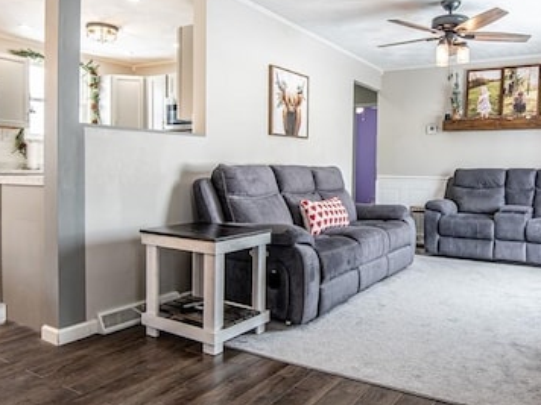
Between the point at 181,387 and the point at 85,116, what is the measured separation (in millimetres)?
5024

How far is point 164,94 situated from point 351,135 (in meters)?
2.49

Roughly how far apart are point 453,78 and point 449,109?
1.42 ft

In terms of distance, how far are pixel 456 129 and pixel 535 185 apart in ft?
4.12

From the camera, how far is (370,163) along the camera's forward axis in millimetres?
9294

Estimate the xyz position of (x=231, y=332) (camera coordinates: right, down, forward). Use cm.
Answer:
(-20, 74, 277)

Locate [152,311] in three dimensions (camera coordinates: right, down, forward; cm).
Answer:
(-70, 66, 303)

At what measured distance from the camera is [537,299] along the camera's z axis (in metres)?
3.51

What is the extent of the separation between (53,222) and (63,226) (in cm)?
6

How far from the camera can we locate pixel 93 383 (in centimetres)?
240

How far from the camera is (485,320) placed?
3.05 m

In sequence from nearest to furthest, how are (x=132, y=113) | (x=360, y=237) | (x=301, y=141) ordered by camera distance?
(x=360, y=237) < (x=301, y=141) < (x=132, y=113)

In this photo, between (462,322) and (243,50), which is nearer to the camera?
(462,322)

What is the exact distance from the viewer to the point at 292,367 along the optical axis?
2.47 m

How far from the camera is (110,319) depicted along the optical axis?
10.3 ft

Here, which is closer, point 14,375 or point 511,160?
point 14,375

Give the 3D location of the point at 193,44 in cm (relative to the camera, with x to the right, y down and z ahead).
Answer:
(-61, -129, 388)

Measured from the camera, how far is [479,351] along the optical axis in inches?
100

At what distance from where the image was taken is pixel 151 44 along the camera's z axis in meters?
5.86

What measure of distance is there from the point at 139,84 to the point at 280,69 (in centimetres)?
260

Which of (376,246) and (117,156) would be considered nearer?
(117,156)

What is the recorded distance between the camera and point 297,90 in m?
4.87

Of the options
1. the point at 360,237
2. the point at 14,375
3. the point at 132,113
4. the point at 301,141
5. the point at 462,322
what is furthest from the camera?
the point at 132,113
